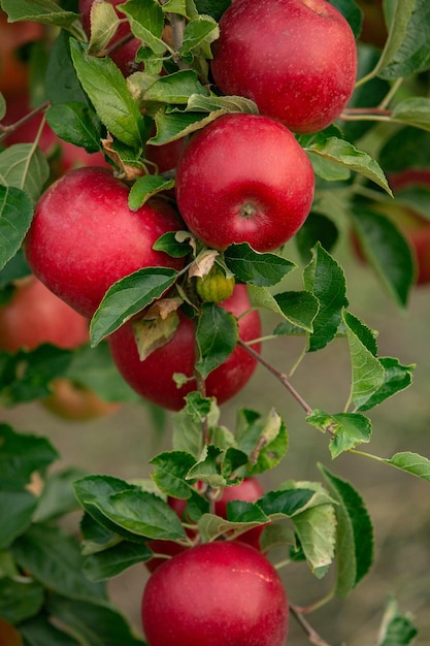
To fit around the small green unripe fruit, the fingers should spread 18 mm.
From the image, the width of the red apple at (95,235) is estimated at 76 mm.
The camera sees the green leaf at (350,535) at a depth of 790 mm.
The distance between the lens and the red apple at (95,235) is 695 mm.
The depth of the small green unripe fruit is 699 mm.
